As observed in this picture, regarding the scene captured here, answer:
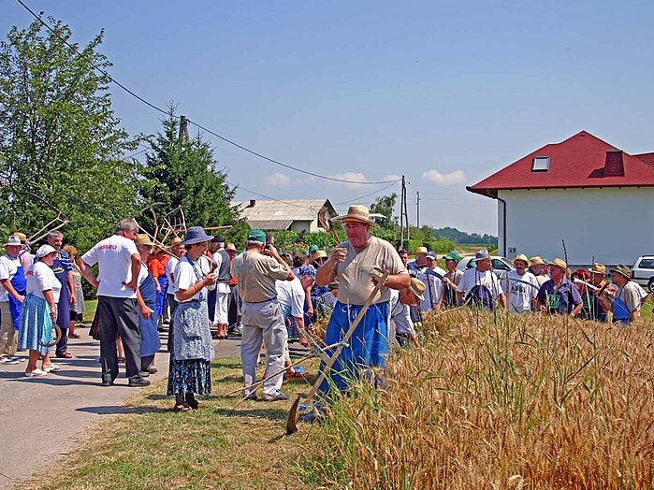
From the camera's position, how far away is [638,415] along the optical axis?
373cm

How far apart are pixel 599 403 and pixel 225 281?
10415mm

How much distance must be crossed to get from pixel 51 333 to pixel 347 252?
16.1 ft

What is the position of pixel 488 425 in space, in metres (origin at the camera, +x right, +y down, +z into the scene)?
(0.89, 0.99, 3.96)

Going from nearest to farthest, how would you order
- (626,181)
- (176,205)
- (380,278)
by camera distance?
(380,278) → (176,205) → (626,181)

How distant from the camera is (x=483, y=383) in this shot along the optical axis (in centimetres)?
457

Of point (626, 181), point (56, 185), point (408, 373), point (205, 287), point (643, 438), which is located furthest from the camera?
point (626, 181)

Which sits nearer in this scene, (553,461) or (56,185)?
(553,461)

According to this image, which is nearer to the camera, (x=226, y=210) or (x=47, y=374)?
(x=47, y=374)

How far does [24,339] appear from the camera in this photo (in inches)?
369

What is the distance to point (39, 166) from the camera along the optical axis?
719 inches

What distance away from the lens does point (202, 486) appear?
16.8ft

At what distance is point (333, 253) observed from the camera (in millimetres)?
6565

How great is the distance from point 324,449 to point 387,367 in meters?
0.95

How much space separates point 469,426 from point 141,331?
6.27 m

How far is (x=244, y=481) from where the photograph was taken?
5.18 metres

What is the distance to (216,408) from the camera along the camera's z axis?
760 centimetres

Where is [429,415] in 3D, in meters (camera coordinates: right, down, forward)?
(0.62, 1.02, 4.31)

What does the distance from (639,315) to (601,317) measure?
1.71 ft

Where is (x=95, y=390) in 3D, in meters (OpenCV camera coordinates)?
(-2.85, 1.79, 8.80)

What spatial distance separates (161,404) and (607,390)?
5.08m

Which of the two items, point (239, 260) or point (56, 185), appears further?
point (56, 185)

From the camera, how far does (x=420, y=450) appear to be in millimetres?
3892
